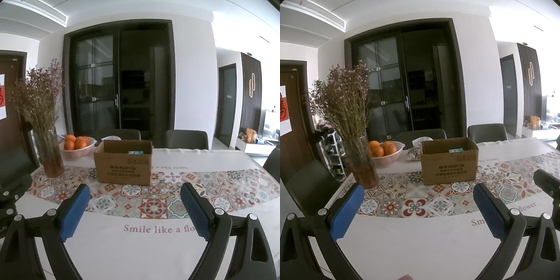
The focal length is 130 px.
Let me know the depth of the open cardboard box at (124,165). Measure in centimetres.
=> About 51 cm.
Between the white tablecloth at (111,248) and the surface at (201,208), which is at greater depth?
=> The white tablecloth at (111,248).
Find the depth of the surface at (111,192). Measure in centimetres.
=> About 50 cm.
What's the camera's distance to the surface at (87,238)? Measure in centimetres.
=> About 29 cm.
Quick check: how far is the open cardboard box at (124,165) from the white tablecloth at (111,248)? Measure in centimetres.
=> About 31 cm.
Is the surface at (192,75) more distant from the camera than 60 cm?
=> Yes.
